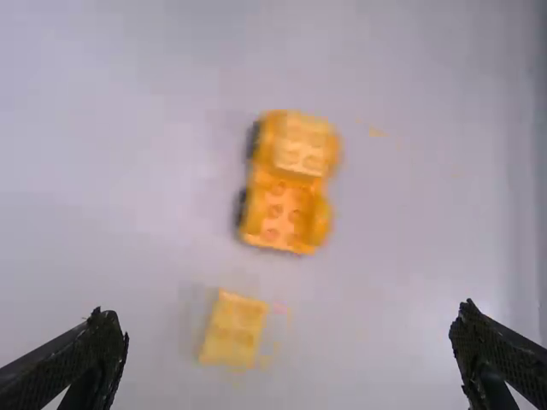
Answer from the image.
does pixel (2, 266) exceed 0.44 m in distance from the camera
Write 1 for yes and 0 for no.
Answer: 0
Estimate the camera's range to pixel (113, 47). [m] Round it.
Answer: About 0.24 m
Which one is more in the foreground, pixel (336, 125) or pixel (81, 75)?
Answer: Pixel (81, 75)
Is it the case that pixel (351, 31) is closer to the camera than pixel (59, 291)? Write 1 for yes and 0 for no.
Answer: 0
Pixel (332, 394) and pixel (2, 266): distance (m)? Round it.
Answer: About 0.22 m
i need the depth for pixel (332, 394)
[m] Round it.
Answer: About 0.23 m
